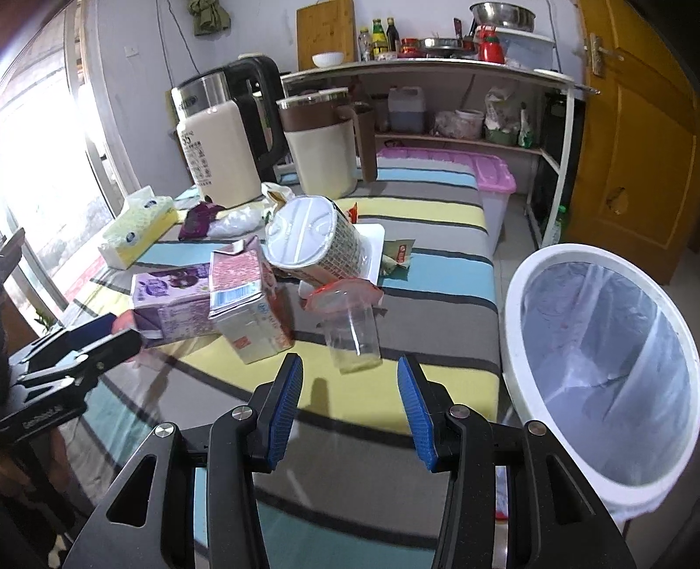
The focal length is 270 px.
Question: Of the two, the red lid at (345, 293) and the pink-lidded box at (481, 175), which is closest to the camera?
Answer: the red lid

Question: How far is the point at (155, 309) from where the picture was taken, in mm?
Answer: 144 mm

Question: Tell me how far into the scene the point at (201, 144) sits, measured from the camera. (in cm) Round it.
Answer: 30 cm

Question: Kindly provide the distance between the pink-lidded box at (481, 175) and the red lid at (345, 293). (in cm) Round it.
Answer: 87 cm

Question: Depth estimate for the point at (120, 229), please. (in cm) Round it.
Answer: 29 cm

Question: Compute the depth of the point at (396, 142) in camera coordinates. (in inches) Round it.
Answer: 43 in

